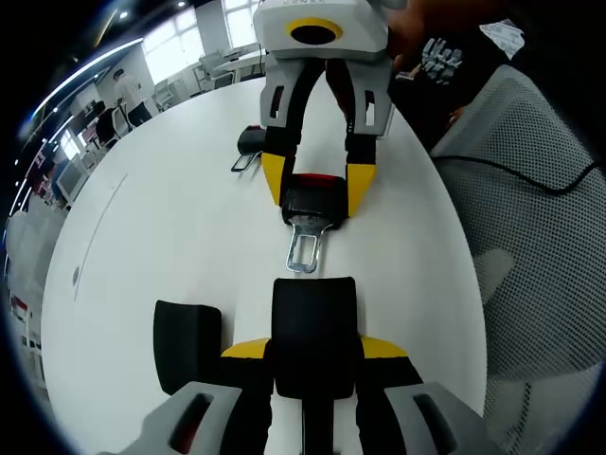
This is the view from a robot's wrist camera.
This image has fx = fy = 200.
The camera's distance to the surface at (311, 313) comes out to 10 centimetres.
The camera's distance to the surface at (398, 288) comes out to 14 centimetres.
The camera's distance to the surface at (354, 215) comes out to 17 centimetres.
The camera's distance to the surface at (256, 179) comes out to 20 centimetres.
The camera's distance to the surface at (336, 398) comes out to 8 centimetres.
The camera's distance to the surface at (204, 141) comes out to 27 centimetres.
